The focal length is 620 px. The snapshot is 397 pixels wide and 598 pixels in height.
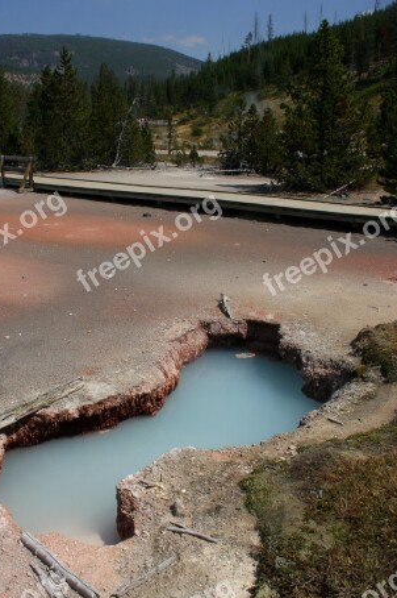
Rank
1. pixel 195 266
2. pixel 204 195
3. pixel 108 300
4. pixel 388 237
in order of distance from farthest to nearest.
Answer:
pixel 204 195, pixel 388 237, pixel 195 266, pixel 108 300

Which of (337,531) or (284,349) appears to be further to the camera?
(284,349)

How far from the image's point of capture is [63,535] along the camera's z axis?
15.9 ft

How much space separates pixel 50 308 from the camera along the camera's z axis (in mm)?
9400

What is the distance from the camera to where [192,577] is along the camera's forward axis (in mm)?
4035

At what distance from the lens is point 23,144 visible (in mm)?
33329

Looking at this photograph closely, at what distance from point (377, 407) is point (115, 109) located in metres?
30.1

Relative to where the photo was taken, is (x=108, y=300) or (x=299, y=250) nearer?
(x=108, y=300)

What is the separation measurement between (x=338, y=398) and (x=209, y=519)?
2.43 meters

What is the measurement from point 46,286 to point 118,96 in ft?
87.9

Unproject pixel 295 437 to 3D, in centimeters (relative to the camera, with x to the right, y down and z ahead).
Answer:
(89, 128, 579)

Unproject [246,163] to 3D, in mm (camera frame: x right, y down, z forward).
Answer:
(2394, -6735, 31064)

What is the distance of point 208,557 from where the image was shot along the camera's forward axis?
4.21 meters

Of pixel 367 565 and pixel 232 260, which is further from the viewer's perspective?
pixel 232 260

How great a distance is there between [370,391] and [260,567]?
291cm

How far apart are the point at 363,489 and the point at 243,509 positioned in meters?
0.90

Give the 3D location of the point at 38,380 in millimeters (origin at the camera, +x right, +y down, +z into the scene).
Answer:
(-1774, 897, 6896)

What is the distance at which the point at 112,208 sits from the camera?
64.3 feet

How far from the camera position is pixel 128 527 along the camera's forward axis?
4889 mm

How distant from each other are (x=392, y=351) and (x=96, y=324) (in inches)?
155

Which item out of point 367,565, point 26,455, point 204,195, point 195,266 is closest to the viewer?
point 367,565

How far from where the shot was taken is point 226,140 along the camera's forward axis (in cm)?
3344

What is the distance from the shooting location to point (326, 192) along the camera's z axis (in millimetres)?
21928
